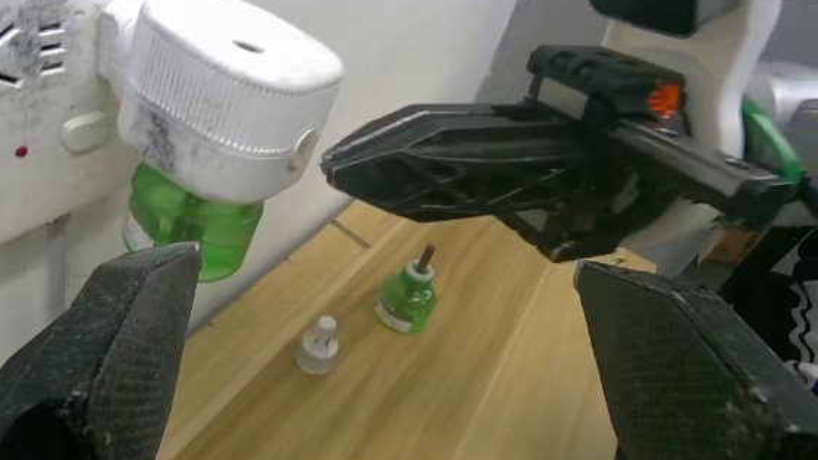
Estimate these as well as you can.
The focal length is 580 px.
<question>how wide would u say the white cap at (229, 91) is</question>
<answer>roughly 5.5cm</answer>
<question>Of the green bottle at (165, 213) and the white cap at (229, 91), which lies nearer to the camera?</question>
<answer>the white cap</answer>
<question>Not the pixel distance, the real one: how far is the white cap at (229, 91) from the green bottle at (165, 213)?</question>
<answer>roughly 4.9cm</answer>
